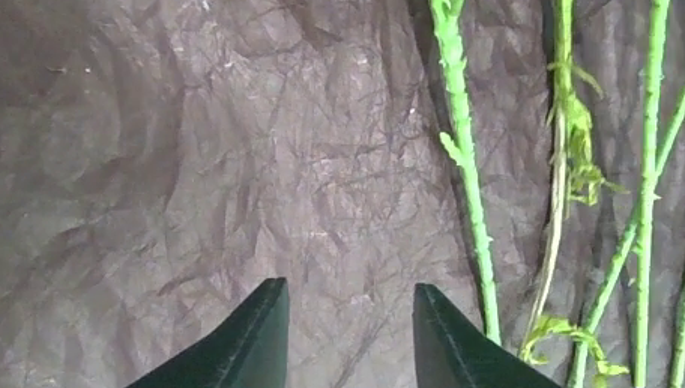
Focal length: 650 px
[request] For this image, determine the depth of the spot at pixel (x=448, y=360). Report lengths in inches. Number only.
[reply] 3.8
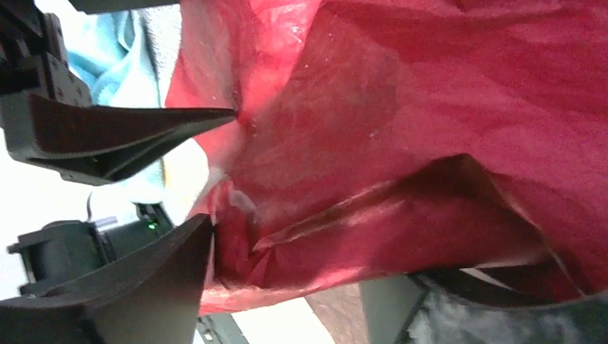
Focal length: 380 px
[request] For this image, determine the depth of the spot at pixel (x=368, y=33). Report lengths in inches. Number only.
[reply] 5.1
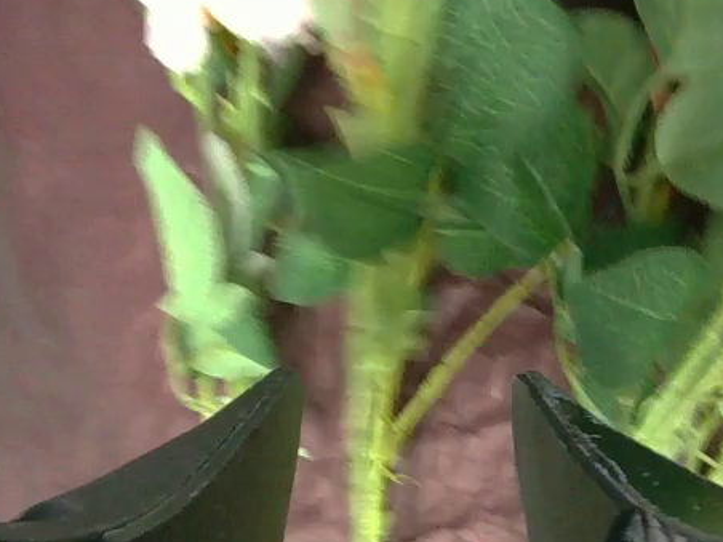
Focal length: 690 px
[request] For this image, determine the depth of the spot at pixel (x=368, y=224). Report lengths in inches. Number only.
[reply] 6.5
